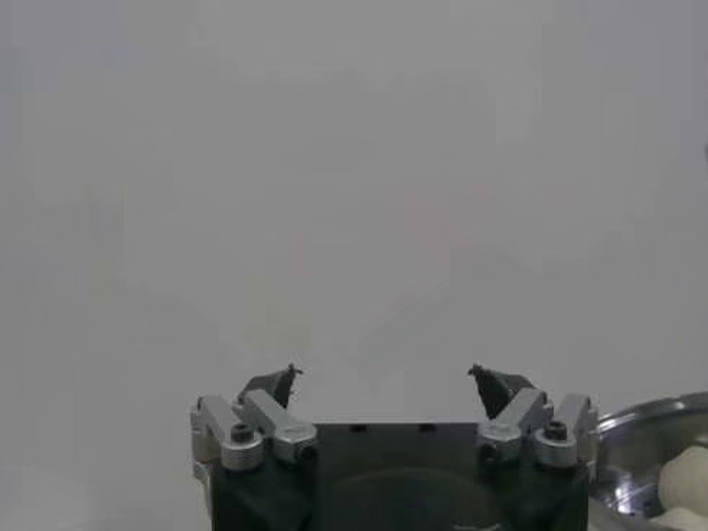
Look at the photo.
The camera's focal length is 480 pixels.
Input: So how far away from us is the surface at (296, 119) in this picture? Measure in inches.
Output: 26.1 in.
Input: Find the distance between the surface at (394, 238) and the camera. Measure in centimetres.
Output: 65.3 cm.
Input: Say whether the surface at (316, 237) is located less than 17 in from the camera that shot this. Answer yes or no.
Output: No.
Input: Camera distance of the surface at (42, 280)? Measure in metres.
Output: 0.680 m.
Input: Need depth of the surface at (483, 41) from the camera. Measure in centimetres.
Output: 65.0 cm.
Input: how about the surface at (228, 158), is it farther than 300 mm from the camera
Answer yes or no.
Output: Yes.
